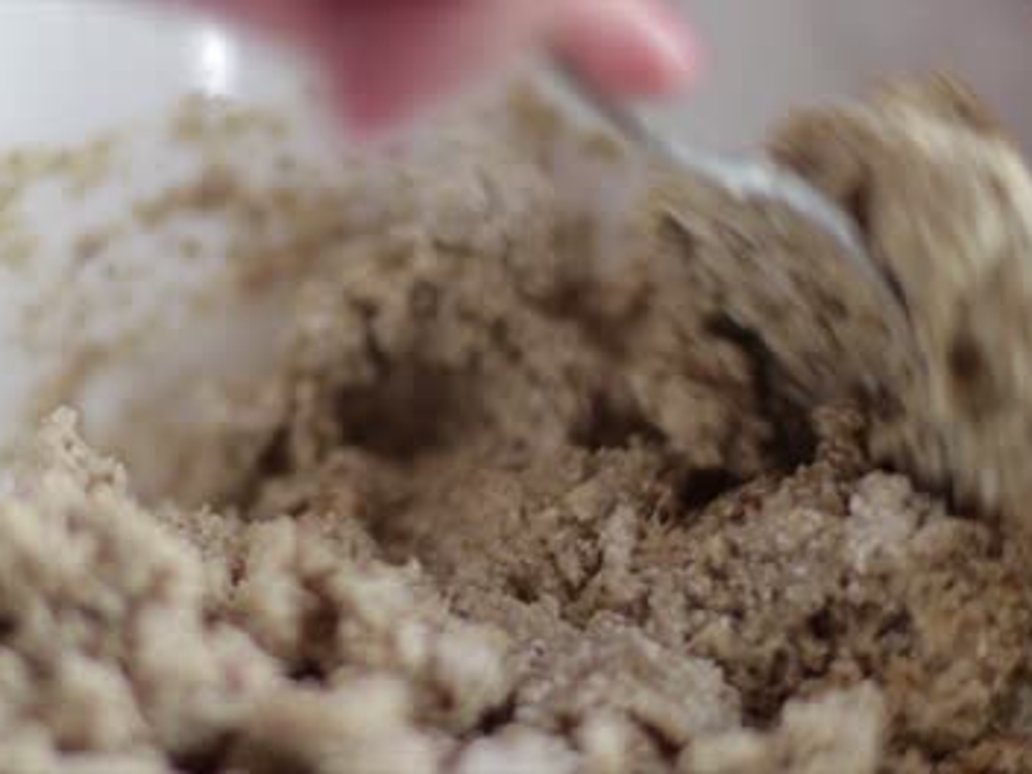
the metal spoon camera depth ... 49.1 centimeters
